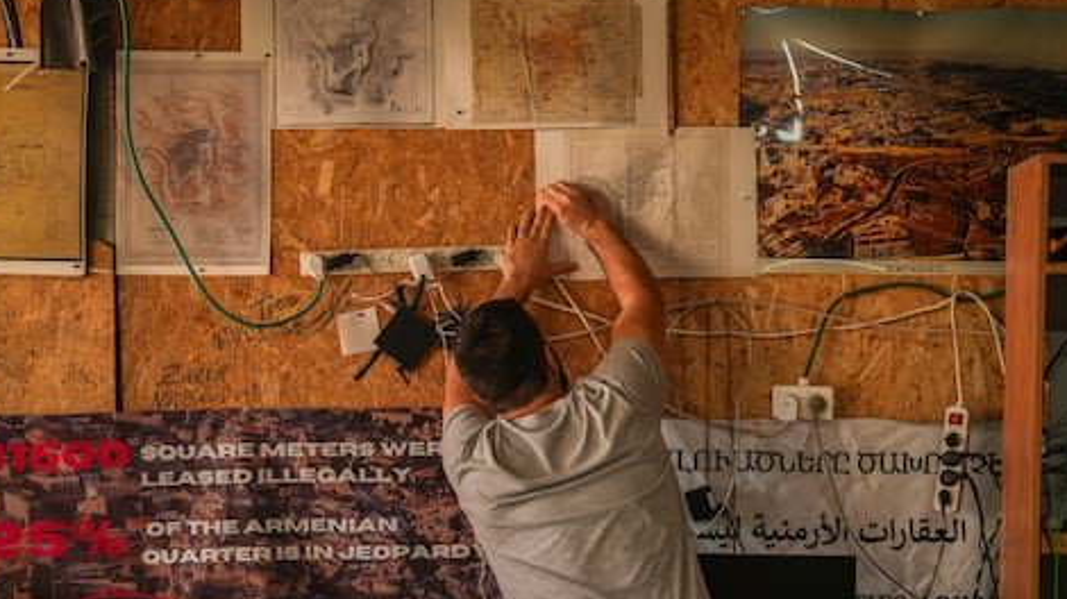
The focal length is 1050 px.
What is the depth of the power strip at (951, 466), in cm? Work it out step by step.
Edges: (958, 405), (944, 514)
True span ≈ 27.0 cm
Span in the image = sqrt((958 - 944)^2 + (514 - 405)^2) = 110 px
Depth = focal length * true span / span in the image = 1050 * 27.0 / 110 = 257.7 cm
